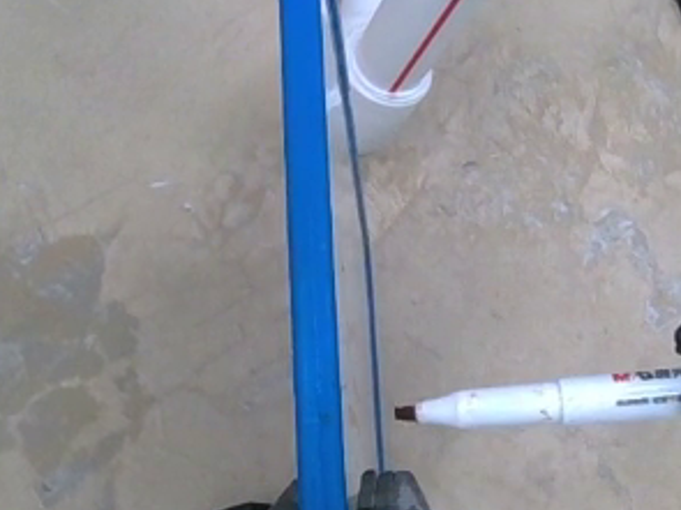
The surface at (24, 35) to the surface at (232, 400), how far?
distance from the surface at (24, 35) to the surface at (232, 400) is roughly 150 millimeters

If you measured straight from the surface at (481, 51) to the surface at (102, 365) with a ruler, what would you get?
From the surface at (481, 51) to the surface at (102, 365) it is 203 millimeters.

Can you tell how far the surface at (232, 400) is from the camera?
The camera is separated from the surface at (232, 400) by 339 millimeters.

